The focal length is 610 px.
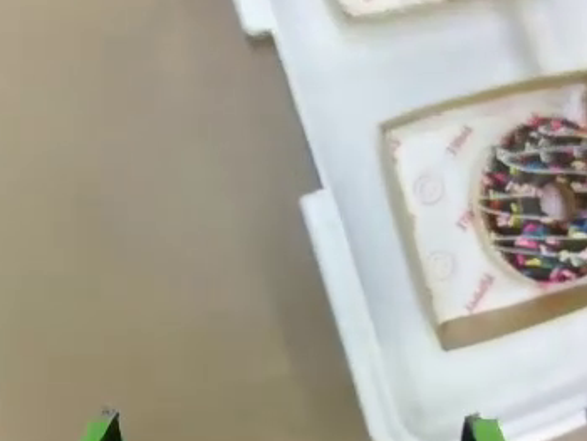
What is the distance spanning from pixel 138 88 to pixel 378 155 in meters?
0.15

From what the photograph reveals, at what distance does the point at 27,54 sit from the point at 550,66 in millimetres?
336

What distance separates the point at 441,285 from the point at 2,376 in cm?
28.5

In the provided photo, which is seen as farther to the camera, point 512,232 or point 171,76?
point 171,76

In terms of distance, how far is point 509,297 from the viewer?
0.35 meters

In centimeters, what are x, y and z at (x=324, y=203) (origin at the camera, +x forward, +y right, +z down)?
(33.4, 1.7, -0.9)

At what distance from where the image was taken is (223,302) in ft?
1.18

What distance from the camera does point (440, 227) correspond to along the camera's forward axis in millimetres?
351

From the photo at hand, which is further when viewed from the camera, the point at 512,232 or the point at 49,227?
the point at 49,227

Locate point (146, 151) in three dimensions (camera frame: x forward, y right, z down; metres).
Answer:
(0.363, -0.089, -0.043)

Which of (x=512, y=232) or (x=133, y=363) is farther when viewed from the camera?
(x=133, y=363)

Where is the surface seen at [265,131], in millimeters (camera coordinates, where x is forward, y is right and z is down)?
(363, -16, -53)

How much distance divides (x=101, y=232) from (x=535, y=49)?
0.963 ft

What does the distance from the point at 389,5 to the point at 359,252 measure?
5.74 inches

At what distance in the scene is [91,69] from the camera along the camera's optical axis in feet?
1.20

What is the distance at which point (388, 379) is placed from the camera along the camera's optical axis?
34.2cm

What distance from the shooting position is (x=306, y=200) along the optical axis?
1.085 ft

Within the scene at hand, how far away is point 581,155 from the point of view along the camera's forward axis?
31.4 centimetres

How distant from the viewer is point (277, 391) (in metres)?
0.36

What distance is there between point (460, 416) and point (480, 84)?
0.656 ft

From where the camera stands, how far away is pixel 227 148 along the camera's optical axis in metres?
0.36
